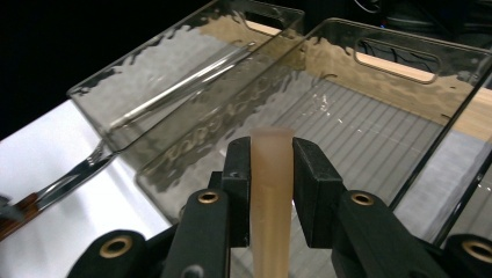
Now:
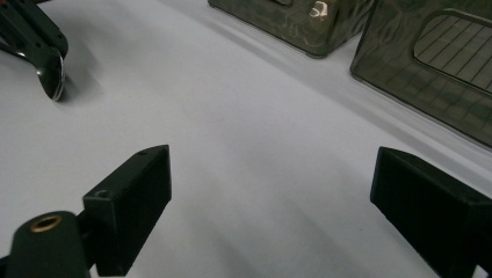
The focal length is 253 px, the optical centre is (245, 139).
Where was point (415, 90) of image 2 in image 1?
out of view
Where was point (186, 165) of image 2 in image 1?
out of view
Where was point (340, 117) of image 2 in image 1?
out of view
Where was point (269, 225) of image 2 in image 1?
out of view
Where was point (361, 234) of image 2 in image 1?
out of view
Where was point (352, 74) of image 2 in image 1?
out of view
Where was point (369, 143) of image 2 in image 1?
out of view
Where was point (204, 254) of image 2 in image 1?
out of view
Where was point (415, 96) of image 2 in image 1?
out of view
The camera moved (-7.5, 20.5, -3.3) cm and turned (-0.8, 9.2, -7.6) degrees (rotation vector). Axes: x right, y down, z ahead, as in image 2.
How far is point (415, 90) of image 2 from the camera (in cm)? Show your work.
In image 1: out of view, so can't triangulate
Depth by eye ≈ 16.2 cm
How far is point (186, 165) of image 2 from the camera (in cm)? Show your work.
In image 1: out of view, so can't triangulate
Depth by eye ≈ 14.7 cm
